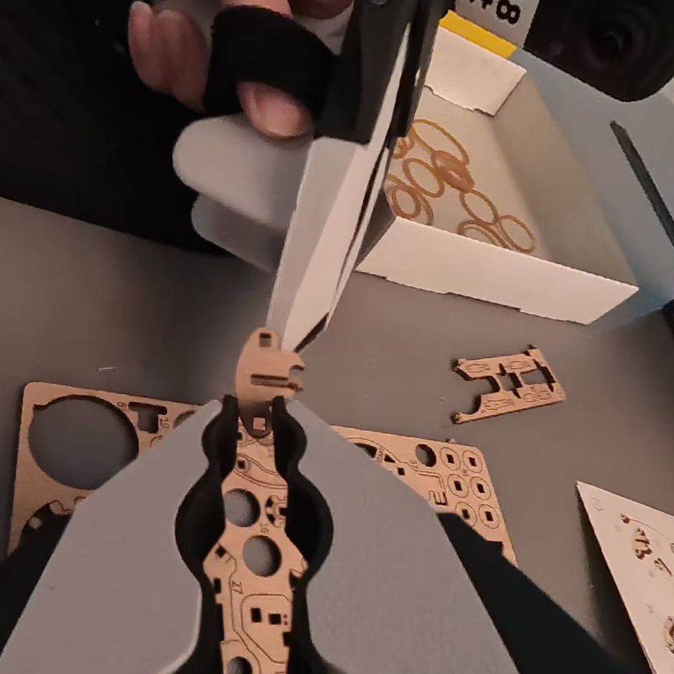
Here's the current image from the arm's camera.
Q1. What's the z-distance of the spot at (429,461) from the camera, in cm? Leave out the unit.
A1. 23.5

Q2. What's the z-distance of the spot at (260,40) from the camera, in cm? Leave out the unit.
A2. 17.6

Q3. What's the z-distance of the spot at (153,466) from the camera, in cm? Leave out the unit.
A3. 10.1

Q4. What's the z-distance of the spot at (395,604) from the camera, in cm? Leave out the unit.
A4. 7.5

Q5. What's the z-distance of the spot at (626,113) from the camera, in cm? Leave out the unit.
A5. 65.9

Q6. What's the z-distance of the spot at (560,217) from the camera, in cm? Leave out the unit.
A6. 40.1

